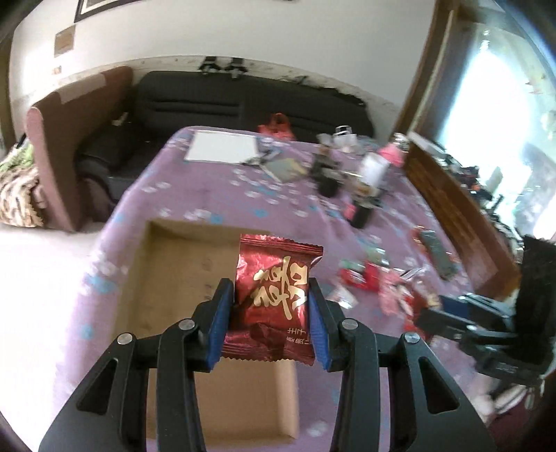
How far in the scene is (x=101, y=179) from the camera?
0.937 meters

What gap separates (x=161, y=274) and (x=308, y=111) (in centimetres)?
146.0

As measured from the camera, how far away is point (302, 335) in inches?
3.68

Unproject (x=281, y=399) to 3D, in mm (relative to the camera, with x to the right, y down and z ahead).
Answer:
(17, 199, 191)

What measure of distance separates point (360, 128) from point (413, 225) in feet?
4.076

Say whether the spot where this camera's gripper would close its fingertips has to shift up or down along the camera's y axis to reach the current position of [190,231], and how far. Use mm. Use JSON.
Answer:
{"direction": "up", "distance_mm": 30}

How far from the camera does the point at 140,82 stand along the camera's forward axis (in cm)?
108.4

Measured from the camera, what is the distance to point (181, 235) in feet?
1.053

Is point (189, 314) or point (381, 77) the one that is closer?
point (189, 314)

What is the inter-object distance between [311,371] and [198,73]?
1673 mm

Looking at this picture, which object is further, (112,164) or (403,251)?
(112,164)

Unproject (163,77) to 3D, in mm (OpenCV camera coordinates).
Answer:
(-740, -1078, 1117)

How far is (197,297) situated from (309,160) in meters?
0.508

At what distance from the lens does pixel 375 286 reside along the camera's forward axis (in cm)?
33.5

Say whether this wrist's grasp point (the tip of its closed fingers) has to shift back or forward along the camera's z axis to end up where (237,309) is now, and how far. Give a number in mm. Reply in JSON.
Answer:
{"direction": "back", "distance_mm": 27}

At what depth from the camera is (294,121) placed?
135.1cm

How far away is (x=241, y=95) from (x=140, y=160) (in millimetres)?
782

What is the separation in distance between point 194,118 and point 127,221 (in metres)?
1.211

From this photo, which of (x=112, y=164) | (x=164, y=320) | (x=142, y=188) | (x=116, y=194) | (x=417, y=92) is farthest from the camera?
(x=417, y=92)

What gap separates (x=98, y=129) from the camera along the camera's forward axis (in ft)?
3.102

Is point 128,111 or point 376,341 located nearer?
point 376,341

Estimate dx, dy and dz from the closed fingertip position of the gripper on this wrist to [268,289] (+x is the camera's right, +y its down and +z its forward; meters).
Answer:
(0.001, -0.003, -0.025)

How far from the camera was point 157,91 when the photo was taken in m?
1.132

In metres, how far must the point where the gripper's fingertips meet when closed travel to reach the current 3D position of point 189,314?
0.172

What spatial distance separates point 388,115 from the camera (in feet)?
5.035

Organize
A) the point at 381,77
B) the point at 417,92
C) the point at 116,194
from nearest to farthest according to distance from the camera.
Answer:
the point at 116,194, the point at 417,92, the point at 381,77

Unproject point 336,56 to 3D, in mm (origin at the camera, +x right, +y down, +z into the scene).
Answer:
(541, -1341, 1209)
